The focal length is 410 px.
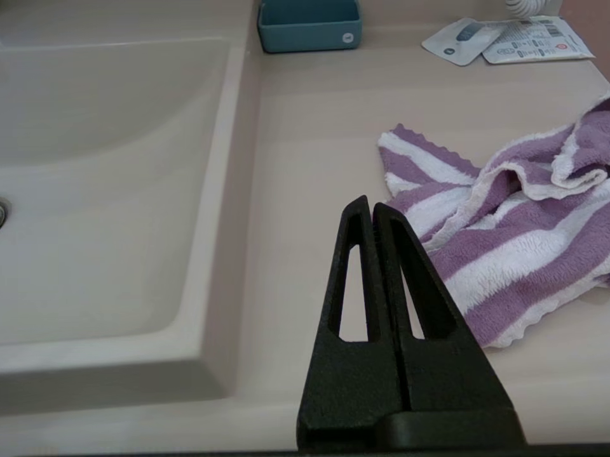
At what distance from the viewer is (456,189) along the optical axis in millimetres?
283

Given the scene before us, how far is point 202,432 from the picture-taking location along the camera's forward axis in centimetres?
24.1

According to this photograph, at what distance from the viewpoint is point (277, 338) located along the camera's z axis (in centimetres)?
27.2

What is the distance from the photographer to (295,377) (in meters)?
0.253

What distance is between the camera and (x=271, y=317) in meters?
0.282

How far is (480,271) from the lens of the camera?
9.17 inches

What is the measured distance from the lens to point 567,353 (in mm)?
233

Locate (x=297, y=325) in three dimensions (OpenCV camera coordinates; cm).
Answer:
(-0.4, 6.5, 27.5)

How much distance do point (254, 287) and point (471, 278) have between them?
0.492 ft

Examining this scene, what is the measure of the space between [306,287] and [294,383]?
0.068 metres

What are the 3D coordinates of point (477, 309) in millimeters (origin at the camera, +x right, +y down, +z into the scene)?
(103, 48, 234)

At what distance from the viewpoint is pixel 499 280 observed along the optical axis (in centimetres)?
22.9

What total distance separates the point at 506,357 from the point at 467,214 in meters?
0.092

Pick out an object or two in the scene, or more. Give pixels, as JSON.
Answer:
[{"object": "counter", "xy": [319, 158]}, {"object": "towel", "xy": [565, 215]}]

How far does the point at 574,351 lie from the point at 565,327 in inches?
0.64
